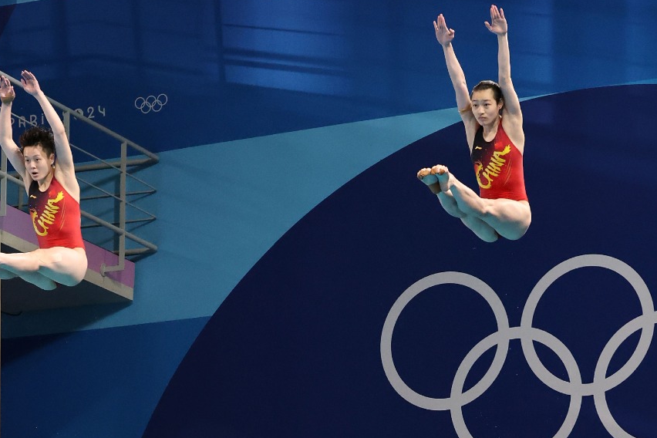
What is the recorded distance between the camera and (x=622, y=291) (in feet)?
53.0

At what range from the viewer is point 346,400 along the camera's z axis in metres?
17.2

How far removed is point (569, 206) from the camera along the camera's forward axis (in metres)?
16.6

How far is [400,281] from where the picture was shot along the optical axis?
1732 cm

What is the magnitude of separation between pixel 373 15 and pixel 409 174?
5.04 feet

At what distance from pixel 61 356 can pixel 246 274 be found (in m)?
2.01

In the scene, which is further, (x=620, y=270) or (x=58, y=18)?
(x=58, y=18)

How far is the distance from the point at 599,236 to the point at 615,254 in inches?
8.7

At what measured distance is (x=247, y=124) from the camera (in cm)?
1888

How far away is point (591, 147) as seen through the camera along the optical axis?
1668cm

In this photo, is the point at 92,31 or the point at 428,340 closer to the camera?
the point at 428,340

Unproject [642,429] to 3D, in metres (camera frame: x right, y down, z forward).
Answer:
(2.22, 1.49, 15.57)

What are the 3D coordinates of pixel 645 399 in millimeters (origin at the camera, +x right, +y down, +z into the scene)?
(2258, 1281, 15674)

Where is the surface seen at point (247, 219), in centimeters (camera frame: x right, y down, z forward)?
(-68, 0, 1858)

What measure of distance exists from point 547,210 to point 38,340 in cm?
518

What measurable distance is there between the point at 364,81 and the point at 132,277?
2.72 metres

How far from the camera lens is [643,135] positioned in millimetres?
16454

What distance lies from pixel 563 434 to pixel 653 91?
269 cm

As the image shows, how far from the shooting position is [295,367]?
1766 centimetres

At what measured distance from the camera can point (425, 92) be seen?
58.5 ft
